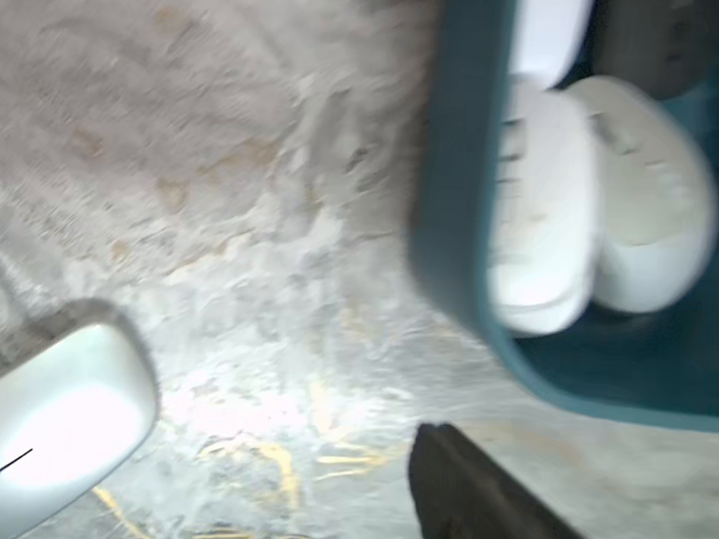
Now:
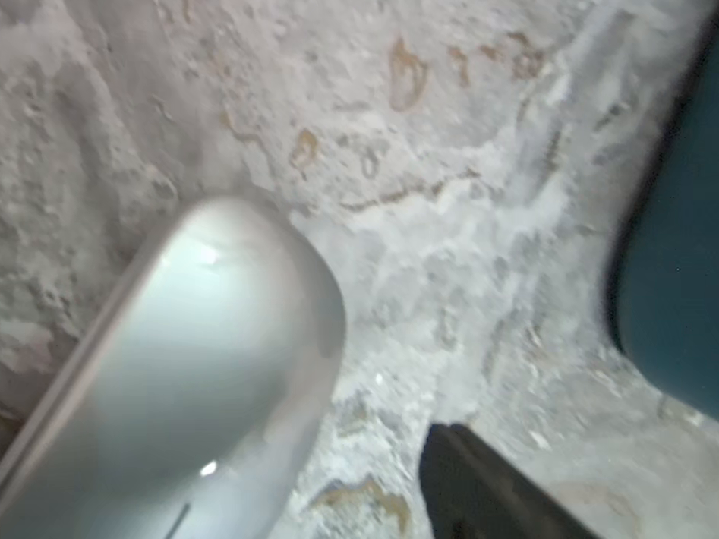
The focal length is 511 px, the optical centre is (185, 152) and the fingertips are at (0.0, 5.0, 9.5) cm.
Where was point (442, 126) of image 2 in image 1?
[210, 211]
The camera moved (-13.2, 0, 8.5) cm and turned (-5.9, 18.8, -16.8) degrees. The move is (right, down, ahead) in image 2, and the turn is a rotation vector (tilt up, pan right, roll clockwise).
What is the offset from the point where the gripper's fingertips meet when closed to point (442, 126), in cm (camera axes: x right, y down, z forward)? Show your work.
Match in image 1: (210, 211)
Lens distortion: small
With the camera's turn undone = (210, 211) rotated by (5.9, -18.8, 16.8) degrees = (30, 139)
Disparity in x = 30 − 442 = -412 px
Pixels from centre = 30 − 185 = -155 px
Depth = (focal length × move right − pixels from centre × move ahead) ÷ disparity = (511 × (-13.2) − (-155) × 8.5) ÷ (-412) = (-6745.2 − (-1317.5)) ÷ (-412) = -5427.7 ÷ (-412) = 13.2 cm
Right of the camera = (x − centre x) × depth ÷ focal length = (442 − 185) × 13.2 ÷ 511 = 6.6 cm
Down from the camera = (y − centre y) × depth ÷ focal length = (126 − 152) × 13.2 ÷ 511 = -0.7 cm
Offset = (right, down, depth) − fingertips = (6.6, -0.7, 13.2) − (0.0, 5.0, 9.5) = (6.6, -5.7, 3.7) cm
Between the fingers? no
